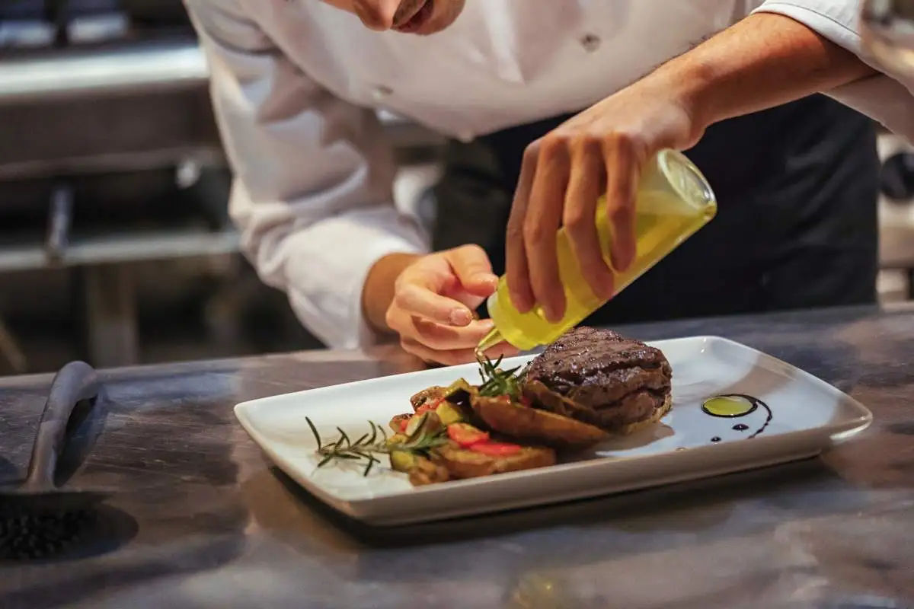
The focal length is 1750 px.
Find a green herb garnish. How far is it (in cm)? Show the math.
Pixel: (372, 445)
Opposite edges: (317, 449), (447, 442)
Apparent size = sqrt((447 - 317)^2 + (449 - 442)^2) = 130 px
Actual size ≈ 7.5 cm
Distance from the camera = focal length * actual size / apparent size = 1750 * 7.5 / 130 = 101.0 cm
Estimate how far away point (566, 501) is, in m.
0.97
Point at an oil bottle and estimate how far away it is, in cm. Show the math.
Pixel: (655, 237)
Opposite edges: (478, 352), (703, 177)
Apparent size = sqrt((703 - 478)^2 + (352 - 177)^2) = 285 px
Actual size ≈ 16.1 cm
Distance from the camera = focal length * actual size / apparent size = 1750 * 16.1 / 285 = 98.9 cm
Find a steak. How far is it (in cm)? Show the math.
Pixel: (605, 378)
Opposite edges: (535, 358), (669, 396)
Apparent size = sqrt((669 - 535)^2 + (396 - 358)^2) = 139 px
Actual size ≈ 8.4 cm
Distance from the camera = focal length * actual size / apparent size = 1750 * 8.4 / 139 = 105.8 cm
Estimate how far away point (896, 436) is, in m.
1.04
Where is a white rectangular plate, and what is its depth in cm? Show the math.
Pixel: (577, 479)
Opposite edges: (271, 456), (870, 415)
Apparent size = sqrt((870 - 271)^2 + (456 - 415)^2) = 600 px
Actual size ≈ 35.3 cm
Distance from the camera = focal length * actual size / apparent size = 1750 * 35.3 / 600 = 103.0 cm
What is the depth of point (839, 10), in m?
1.09
